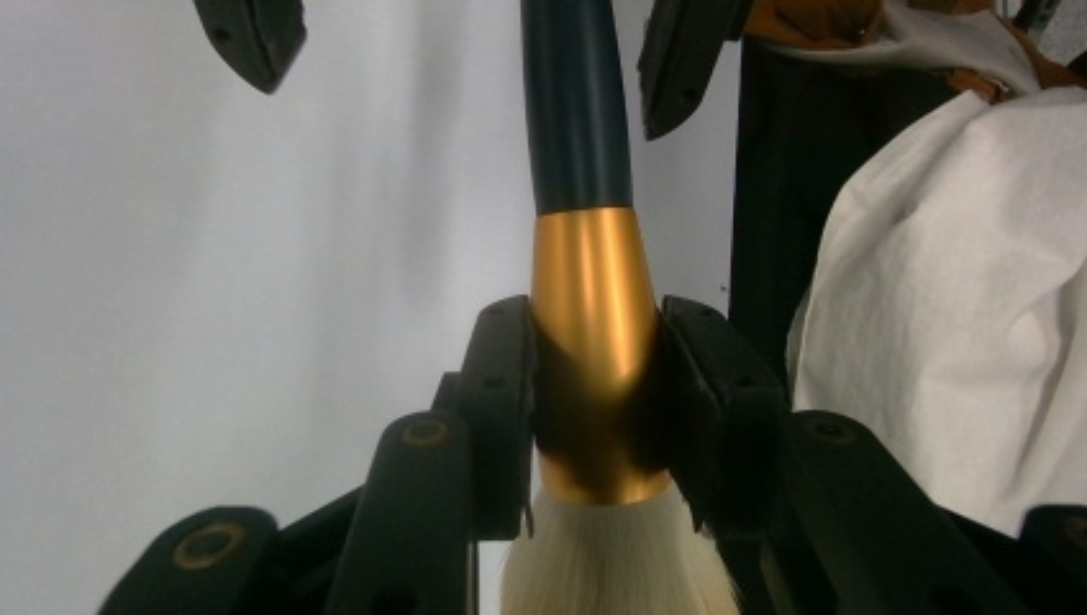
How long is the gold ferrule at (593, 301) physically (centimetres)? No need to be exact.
4 cm.
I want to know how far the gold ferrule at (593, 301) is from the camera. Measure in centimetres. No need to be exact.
8 cm.
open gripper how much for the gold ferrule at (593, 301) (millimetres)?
16 mm.
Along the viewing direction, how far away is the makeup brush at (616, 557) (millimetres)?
78 mm.
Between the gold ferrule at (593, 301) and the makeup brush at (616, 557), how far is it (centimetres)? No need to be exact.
4 cm.
